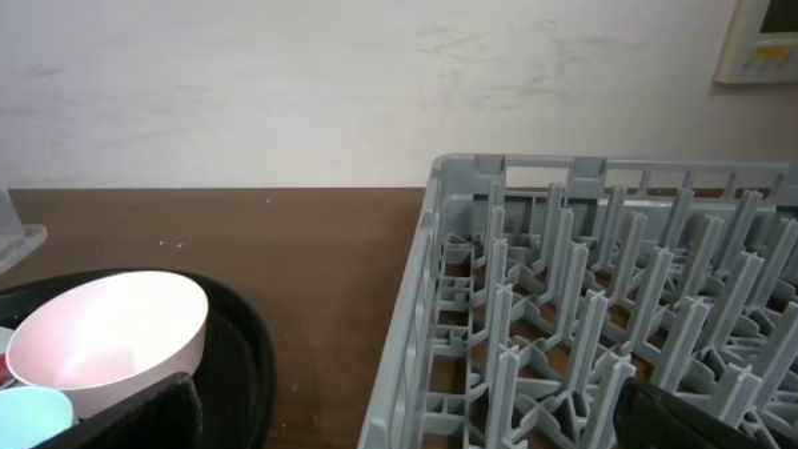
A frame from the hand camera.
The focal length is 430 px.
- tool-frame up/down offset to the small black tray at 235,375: 6.1 inches down
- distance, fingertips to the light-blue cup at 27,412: 8.6 inches
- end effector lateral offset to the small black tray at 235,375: 4.9 inches to the left
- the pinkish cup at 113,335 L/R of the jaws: left
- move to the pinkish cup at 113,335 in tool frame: 9.1 inches to the left, then 5.6 inches down, then 8.1 inches forward
